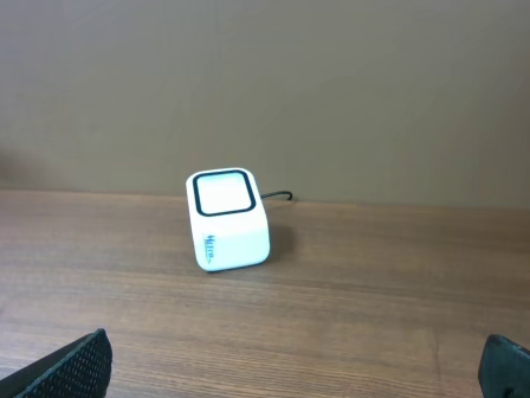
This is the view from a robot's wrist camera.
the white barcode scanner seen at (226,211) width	9 centimeters
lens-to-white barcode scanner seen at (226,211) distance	46 centimeters
